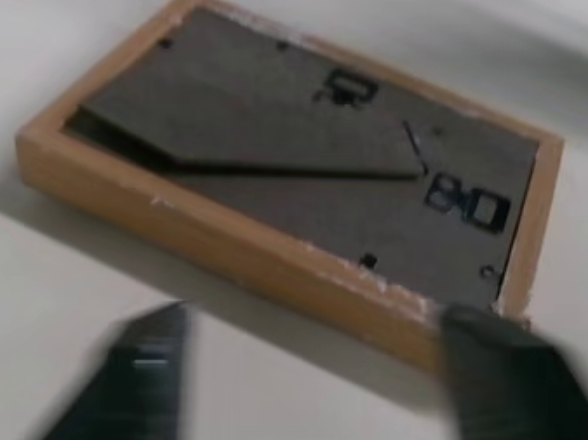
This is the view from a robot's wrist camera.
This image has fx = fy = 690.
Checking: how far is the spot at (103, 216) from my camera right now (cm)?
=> 21.1
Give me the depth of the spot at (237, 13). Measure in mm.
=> 282
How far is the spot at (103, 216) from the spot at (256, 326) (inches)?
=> 2.3
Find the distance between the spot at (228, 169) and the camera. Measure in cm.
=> 21.7
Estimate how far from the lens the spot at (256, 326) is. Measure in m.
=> 0.209
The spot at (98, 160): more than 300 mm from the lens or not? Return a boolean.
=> False
